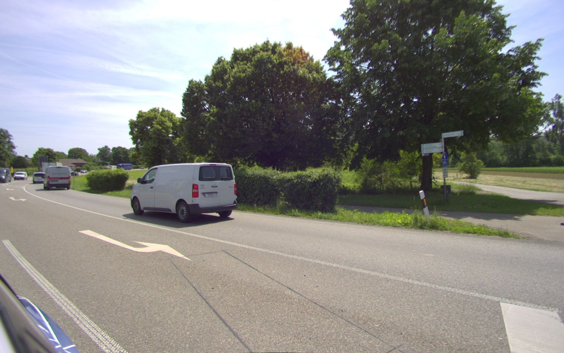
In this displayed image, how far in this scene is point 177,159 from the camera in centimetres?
3292

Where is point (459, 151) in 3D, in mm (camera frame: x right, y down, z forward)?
(9994, -1285, 16126)

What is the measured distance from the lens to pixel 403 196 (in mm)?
18496

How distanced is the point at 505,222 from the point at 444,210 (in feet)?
10.1

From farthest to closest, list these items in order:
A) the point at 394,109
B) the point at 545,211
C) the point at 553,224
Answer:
the point at 394,109 > the point at 545,211 > the point at 553,224

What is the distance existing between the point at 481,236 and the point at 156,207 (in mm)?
9657

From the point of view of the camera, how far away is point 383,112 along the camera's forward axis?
15.9m

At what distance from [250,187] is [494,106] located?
41.9ft

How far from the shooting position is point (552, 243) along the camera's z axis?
20.3 ft

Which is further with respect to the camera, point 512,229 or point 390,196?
point 390,196

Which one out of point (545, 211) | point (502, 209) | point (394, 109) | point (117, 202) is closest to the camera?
point (545, 211)

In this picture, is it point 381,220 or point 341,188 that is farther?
point 341,188

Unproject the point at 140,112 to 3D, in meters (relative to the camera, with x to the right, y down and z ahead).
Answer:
(-15.62, -6.90, 33.30)

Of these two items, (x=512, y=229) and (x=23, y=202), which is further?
(x=23, y=202)

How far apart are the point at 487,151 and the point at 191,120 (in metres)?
16.9

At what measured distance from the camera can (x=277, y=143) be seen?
52.1 feet

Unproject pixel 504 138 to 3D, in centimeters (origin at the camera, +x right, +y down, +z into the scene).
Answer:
(1329, -211, 1715)

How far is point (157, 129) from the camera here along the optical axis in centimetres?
3092

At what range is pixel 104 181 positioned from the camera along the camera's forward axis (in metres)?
26.0

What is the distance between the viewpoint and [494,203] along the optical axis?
13407 millimetres

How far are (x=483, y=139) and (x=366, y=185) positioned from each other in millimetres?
7275

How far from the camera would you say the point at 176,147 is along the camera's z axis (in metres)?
32.2

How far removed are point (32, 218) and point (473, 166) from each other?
53.7 metres
